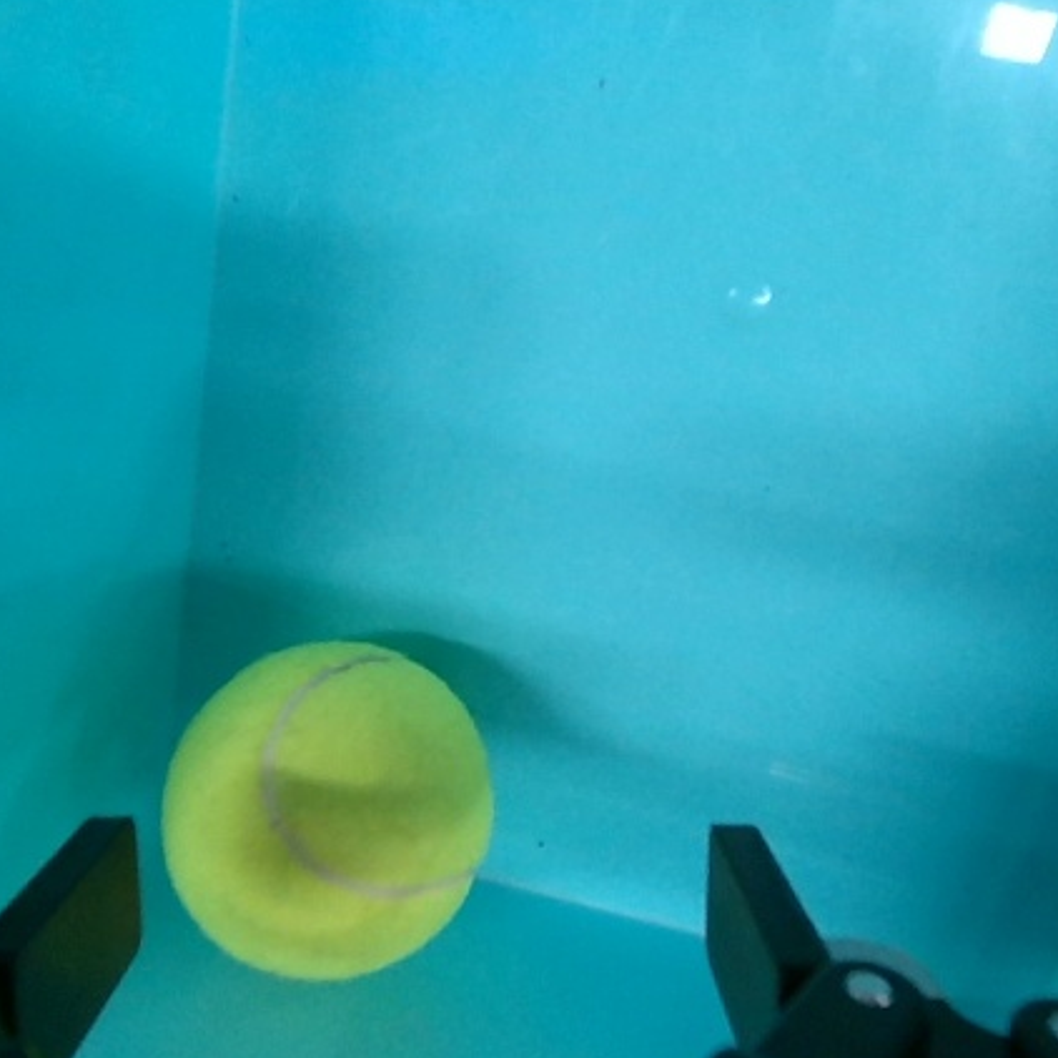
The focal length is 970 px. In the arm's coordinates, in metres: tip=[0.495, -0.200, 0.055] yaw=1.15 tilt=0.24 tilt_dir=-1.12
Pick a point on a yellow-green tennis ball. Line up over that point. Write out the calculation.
Yellow-green tennis ball: pixel (332, 808)
Going straight down, the gripper lands at: (450, 787)
Offset right in the picture ≈ -0.019 m
Offset up in the picture ≈ 0.001 m
Picture right, in the arm's axes = (cos(yaw), sin(yaw)) = (cos(1.15), sin(1.15)) = (0.408, 0.913)
Picture up, in the arm's axes = (-sin(yaw), cos(yaw)) = (-0.913, 0.408)
Move = offset right * picture right + offset up * picture up = -0.019 * (0.408, 0.913) + 0.001 * (-0.913, 0.408) = (-0.009, -0.017) m
Target = tip + move = (0.495, -0.200) + (-0.009, -0.017) = (0.486, -0.217) m
Distance to move = sqrt((-0.009)^2 + (-0.017)^2) = 0.019 m
Lined up to begin with (within 0.02 m)? 0.019 < 0.02, so yes
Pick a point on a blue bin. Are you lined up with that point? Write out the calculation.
Blue bin: pixel (690, 389)
Going straight down, the gripper lands at: (450, 787)
Offset right in the picture ≈ 0.042 m
Offset up in the picture ≈ 0.067 m
Picture right, in the arm's axes = (cos(yaw), sin(yaw)) = (cos(1.15), sin(1.15)) = (0.408, 0.913)
Picture up, in the arm's axes = (-sin(yaw), cos(yaw)) = (-0.913, 0.408)
Move = offset right * picture right + offset up * picture up = 0.042 * (0.408, 0.913) + 0.067 * (-0.913, 0.408) = (-0.044, 0.066) m
Target = tip + move = (0.495, -0.200) + (-0.044, 0.066) = (0.451, -0.134) m
Distance to move = sqrt((-0.044)^2 + 0.066^2) = 0.079 m
Lined up (within 0.02 m)? 0.079 >= 0.02, so no
